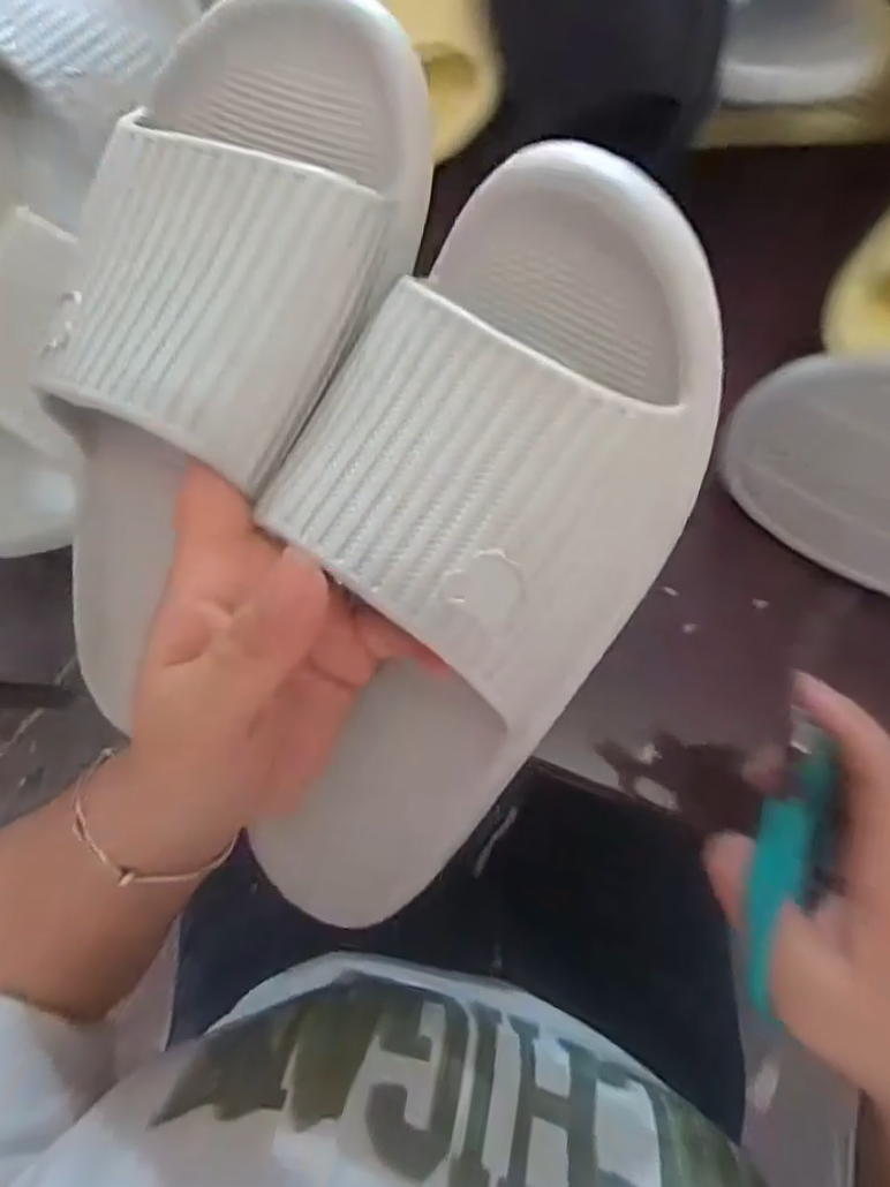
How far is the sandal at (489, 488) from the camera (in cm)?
21.2
